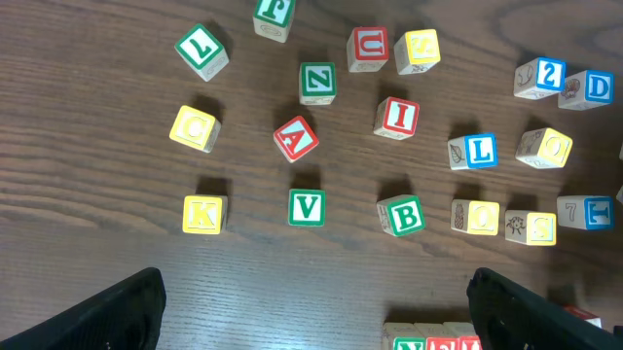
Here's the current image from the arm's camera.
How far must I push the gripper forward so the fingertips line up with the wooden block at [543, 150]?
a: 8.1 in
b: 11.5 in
a
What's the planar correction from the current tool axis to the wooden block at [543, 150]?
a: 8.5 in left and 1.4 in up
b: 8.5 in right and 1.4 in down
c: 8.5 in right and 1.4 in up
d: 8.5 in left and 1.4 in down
b
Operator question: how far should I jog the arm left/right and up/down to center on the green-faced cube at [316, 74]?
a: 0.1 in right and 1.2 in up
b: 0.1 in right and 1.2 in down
a
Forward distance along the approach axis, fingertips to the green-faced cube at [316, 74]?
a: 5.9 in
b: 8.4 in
b
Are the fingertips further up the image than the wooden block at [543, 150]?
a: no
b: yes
a
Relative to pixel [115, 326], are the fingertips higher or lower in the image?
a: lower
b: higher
b
